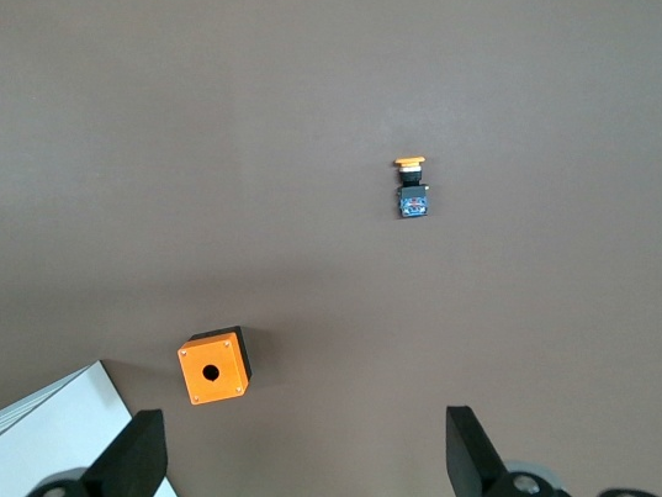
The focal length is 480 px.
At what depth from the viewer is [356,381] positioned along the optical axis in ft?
2.253

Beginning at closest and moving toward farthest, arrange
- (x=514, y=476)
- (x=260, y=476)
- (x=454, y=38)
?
1. (x=514, y=476)
2. (x=454, y=38)
3. (x=260, y=476)

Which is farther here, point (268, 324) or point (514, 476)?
point (268, 324)

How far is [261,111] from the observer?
0.637 meters

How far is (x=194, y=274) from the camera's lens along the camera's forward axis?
0.669 m

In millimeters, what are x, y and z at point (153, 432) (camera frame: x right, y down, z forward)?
(-53, 54, 142)

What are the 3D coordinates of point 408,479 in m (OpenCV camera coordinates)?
(0.115, 0.342, 0.707)

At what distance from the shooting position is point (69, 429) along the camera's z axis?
1.848 feet

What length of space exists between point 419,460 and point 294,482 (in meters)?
0.189

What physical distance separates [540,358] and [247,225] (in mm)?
456

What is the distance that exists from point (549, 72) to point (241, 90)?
410 millimetres

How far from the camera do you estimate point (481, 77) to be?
0.624 m

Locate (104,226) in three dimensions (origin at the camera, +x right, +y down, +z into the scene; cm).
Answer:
(-31.5, -3.1, 66.3)

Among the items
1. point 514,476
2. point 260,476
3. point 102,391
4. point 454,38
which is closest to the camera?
point 514,476

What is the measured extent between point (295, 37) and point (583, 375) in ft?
2.030

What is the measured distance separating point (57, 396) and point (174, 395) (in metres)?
0.164

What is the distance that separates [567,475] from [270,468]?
441 millimetres

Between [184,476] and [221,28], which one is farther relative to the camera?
[184,476]

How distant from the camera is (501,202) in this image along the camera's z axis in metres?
0.647

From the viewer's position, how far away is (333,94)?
631 mm

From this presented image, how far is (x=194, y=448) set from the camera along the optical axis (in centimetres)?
70.5

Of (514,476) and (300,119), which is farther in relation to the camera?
(300,119)

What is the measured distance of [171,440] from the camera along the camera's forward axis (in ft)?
2.311
